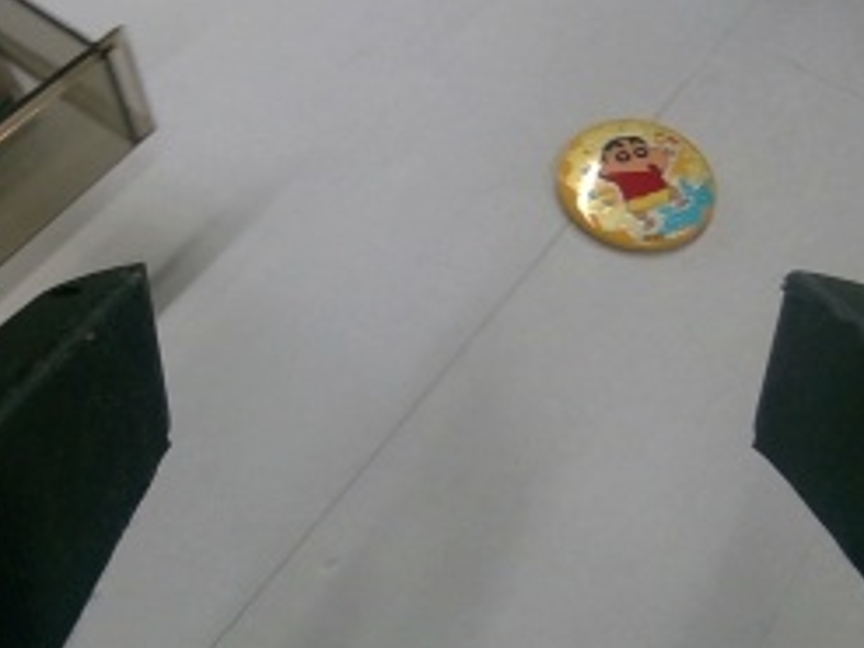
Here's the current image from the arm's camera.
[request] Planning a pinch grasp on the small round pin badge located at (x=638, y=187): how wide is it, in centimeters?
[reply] 4.4
